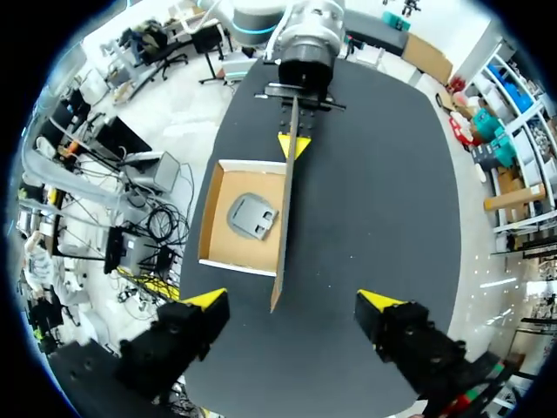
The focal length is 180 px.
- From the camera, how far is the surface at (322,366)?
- 294 millimeters
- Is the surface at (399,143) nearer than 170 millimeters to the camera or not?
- nope
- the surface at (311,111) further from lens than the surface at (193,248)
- nope
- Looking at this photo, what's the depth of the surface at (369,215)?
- 354 millimeters
